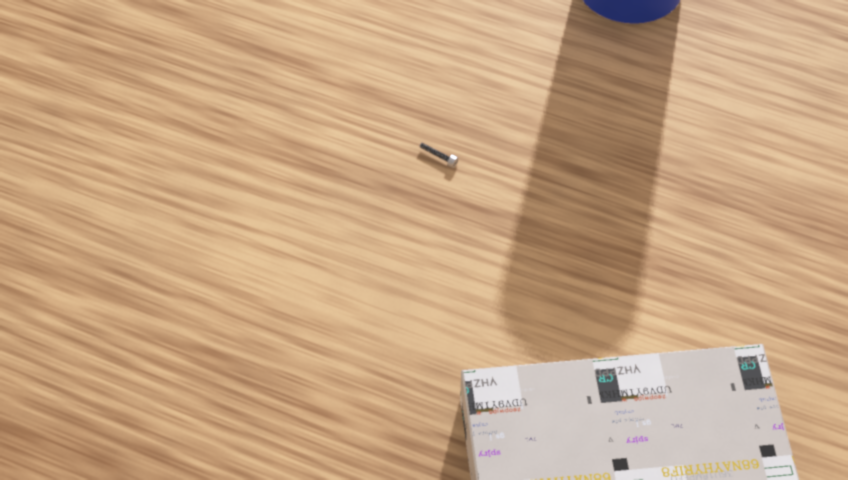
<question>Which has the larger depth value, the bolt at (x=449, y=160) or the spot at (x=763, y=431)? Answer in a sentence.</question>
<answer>Of the pair the bolt at (x=449, y=160) and the spot at (x=763, y=431), the one farther out is the bolt at (x=449, y=160).</answer>
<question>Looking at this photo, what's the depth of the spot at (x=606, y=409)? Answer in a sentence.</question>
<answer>The spot at (x=606, y=409) lies at roughly 650 mm from the camera.</answer>
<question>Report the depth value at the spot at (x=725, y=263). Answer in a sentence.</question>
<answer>The spot at (x=725, y=263) sits 722 mm from the camera.</answer>
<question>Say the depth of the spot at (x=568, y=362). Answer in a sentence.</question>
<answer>The distance from the camera to the spot at (x=568, y=362) is 663 mm.</answer>
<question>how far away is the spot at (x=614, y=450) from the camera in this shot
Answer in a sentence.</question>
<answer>Along the camera's viewing axis, the spot at (x=614, y=450) is 640 mm out.</answer>
